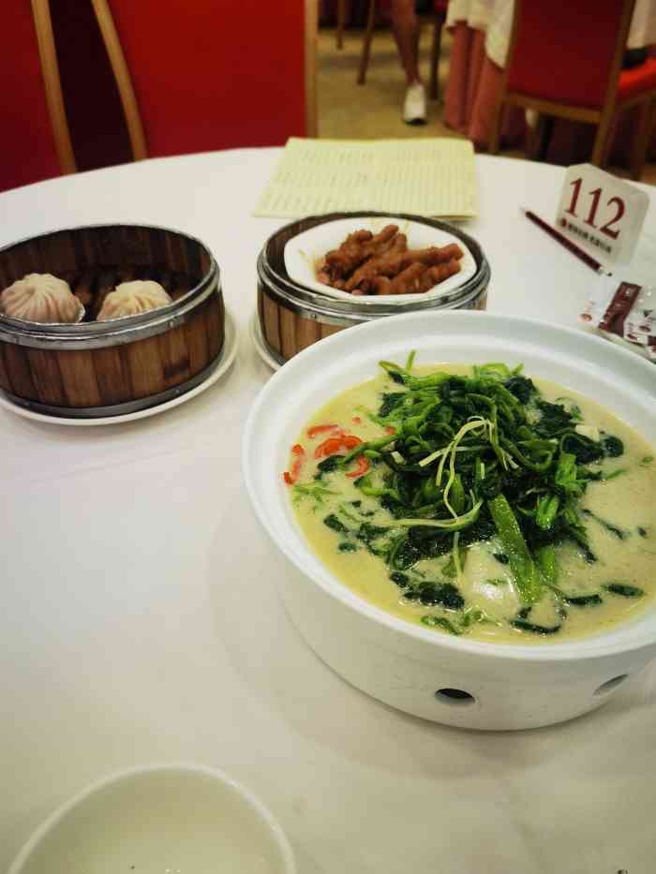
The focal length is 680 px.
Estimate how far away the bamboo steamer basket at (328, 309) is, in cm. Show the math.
Edges: (256, 319), (486, 256)
Physical size ≈ 18.8 cm
Size in pixels = √((486 - 256)² + (319 - 256)²) = 238 px
Depth = focal length · physical size / size in pixels = 680 · 18.8 / 238 = 53.7 cm
